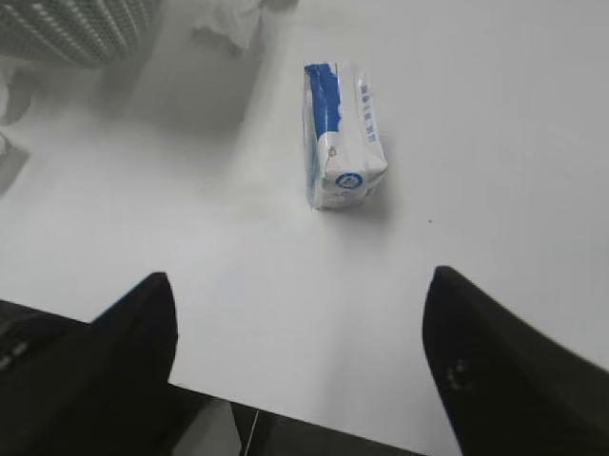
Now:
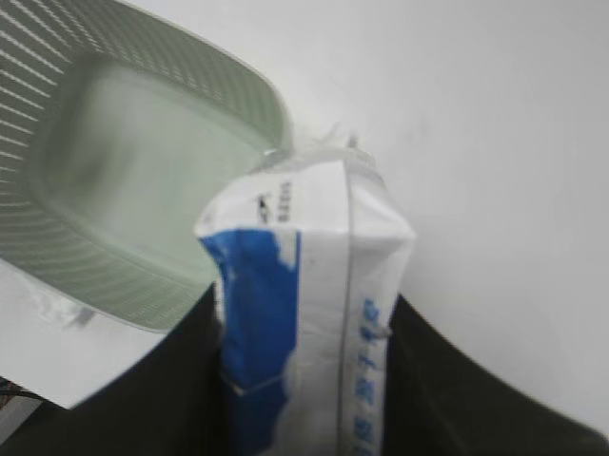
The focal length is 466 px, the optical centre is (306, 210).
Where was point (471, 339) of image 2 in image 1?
[463, 144]
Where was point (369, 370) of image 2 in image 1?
moved
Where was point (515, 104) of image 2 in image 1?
out of view
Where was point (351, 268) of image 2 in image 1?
moved
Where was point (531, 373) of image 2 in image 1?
[535, 172]
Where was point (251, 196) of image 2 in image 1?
moved
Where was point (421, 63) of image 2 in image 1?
out of view
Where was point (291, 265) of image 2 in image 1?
moved
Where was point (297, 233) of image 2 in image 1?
moved
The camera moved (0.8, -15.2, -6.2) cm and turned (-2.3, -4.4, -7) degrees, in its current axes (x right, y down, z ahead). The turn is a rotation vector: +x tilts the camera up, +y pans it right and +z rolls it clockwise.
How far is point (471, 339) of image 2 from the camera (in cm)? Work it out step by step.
Match in image 1: (463, 144)
Lens distortion: small
With the camera's turn undone = (463, 144) rotated by (2.3, 4.4, 7) degrees = (513, 145)
Shift in y = 145 − 339 = -194 px
Pixels from centre = 145 − 210 = -65 px
Depth = (focal length × move down − pixels from centre × move ahead) ÷ shift = (466 × (-15.2) − (-65) × (-6.2)) ÷ (-194) = (-7083.2 − 403) ÷ (-194) = -7486.2 ÷ (-194) = 38.6 cm
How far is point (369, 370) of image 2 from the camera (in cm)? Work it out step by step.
Match in image 1: it moved, so can't triangulate
Depth by eye ≈ 9.4 cm
